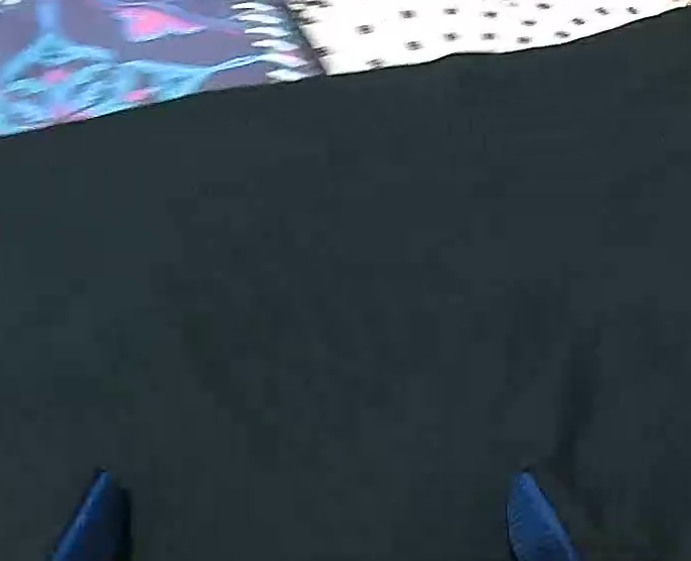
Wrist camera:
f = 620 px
The patchwork bedspread at pixel [150, 0] is more remote from the camera than the surface at [355, 560] by 148 mm.
From where the picture was taken, the surface at [640, 240] is about 176 mm away.
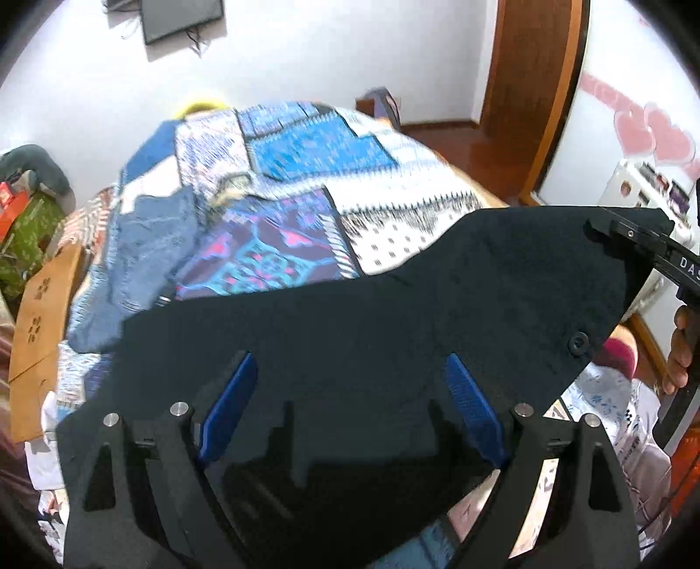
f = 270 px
The patchwork bedspread at pixel [306, 175] is more remote from the camera than the black pants at pixel [393, 315] by 192 mm.
From where the picture was taken, the surface at [468, 118] is about 1887 mm away.
